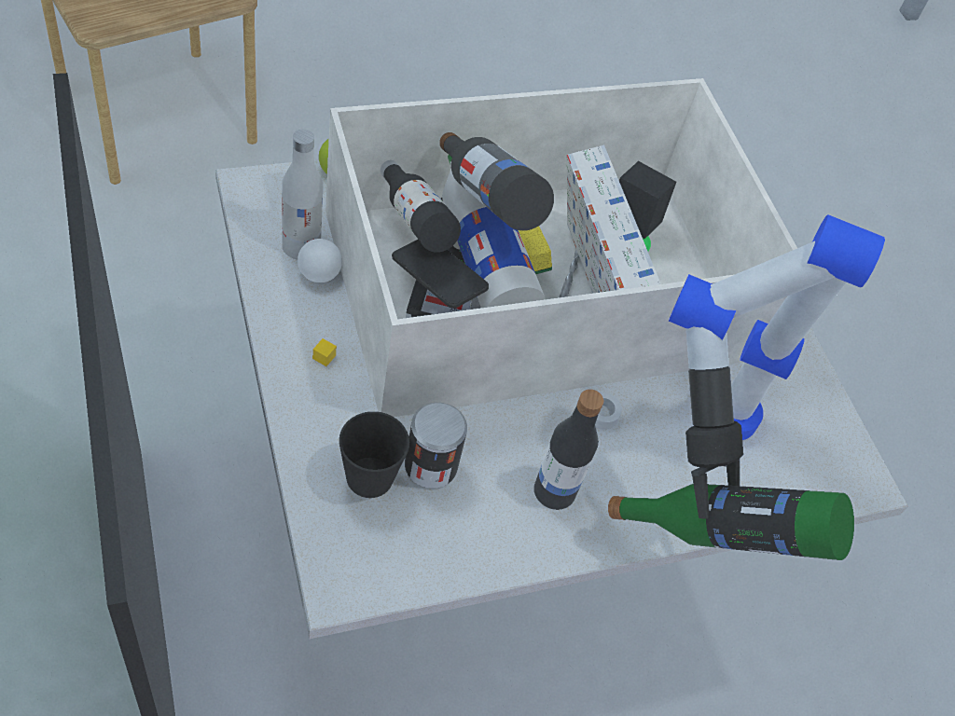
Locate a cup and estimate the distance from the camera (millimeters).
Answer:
(372,451), 1542 millimeters

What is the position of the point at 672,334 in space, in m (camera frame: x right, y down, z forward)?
(0.281, -0.034, 1.620)

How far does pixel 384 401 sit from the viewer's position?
1.559 m

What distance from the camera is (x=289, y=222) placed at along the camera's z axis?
168.0 centimetres

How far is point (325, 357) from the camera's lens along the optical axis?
1.617 metres

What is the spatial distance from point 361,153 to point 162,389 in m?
1.076

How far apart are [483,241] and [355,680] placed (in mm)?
1066

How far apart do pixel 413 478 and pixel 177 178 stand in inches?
66.58

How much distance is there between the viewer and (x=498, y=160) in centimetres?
149.5

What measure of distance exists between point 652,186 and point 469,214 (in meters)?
0.330

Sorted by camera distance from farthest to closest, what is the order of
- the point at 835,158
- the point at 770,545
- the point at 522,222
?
the point at 835,158 > the point at 522,222 > the point at 770,545

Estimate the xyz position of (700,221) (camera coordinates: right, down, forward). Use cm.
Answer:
(36.6, -22.4, 184.6)

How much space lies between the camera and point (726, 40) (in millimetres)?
3610

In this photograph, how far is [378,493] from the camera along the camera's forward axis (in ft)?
4.951

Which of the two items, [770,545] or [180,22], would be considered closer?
[770,545]

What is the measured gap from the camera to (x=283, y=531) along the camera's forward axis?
239.6 cm

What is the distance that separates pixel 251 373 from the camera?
2618mm

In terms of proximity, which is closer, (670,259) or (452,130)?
(452,130)
